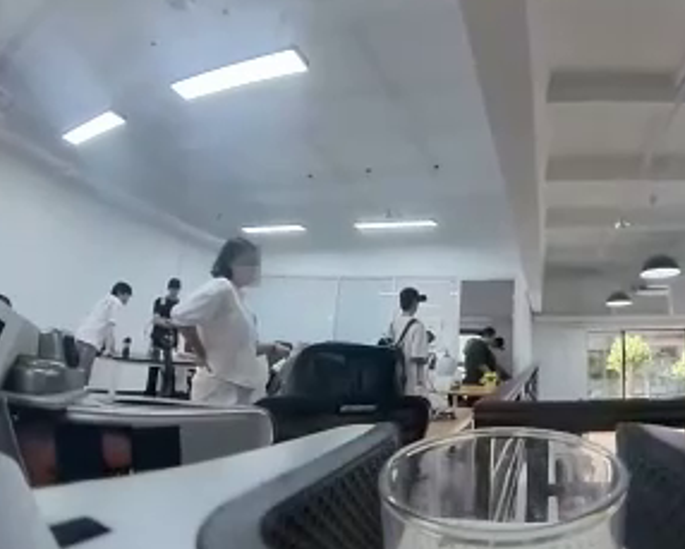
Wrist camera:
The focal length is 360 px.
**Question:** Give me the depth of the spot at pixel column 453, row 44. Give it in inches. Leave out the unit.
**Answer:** 106

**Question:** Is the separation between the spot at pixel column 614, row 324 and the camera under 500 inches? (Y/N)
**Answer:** Y.

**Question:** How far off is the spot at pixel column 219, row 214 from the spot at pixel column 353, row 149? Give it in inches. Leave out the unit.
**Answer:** 133

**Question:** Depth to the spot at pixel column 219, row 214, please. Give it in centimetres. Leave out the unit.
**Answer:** 719

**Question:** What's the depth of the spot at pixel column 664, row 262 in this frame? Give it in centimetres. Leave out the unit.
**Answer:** 303

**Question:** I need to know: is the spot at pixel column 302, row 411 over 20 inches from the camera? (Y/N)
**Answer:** Y.

